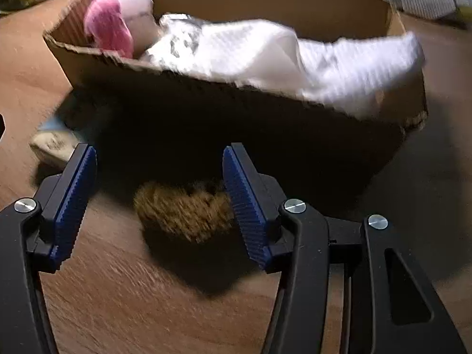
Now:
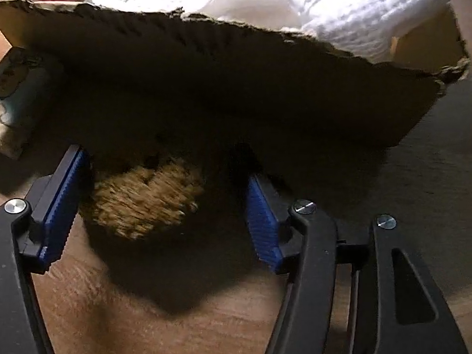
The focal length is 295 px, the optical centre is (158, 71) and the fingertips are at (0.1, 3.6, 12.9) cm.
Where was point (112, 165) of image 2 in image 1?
[180, 189]
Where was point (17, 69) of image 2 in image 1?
[84, 106]
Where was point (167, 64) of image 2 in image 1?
[218, 113]
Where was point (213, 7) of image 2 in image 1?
[252, 73]
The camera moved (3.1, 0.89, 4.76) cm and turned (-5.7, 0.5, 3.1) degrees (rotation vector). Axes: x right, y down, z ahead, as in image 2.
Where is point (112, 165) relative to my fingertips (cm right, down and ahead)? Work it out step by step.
Match in image 1: (180, 189)
Lens distortion: small
Without the rotation = (180, 189) rotated by (5.7, -0.5, -3.1) degrees = (182, 155)
Parallax in x = 182 - 112 = 70 px
Pixels from centre = 182 - 158 = 24 px
Depth = (focal length × move right - pixels from centre × move ahead) / parallax = (295 × 3.1 - 24 × 4.76) / 70 = (914.5 - 114.24) / 70 = 800.26 / 70 = 11.4 cm
Right of the camera ≈ -1.9 cm
Down from the camera ≈ 3.8 cm
From the fingertips = (right, down, depth) - fingertips = (-1.9, 3.8, 11.4) - (0.1, 3.6, 12.9) = (-2.0, 0.2, -1.5) cm
If I closed now, would that point be between the fingertips? yes
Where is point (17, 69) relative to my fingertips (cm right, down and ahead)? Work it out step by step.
Match in image 1: (84, 106)
Lens distortion: too large to triangulate
Depth ≈ 16.4 cm
Right of the camera ≈ -8.5 cm
Down from the camera ≈ -0.1 cm
From the fingertips = (right, down, depth) - fingertips = (-8.5, -0.1, 16.4) - (0.1, 3.6, 12.9) = (-8.6, -3.7, 3.5) cm
If I closed now, would that point be between the fingertips? no
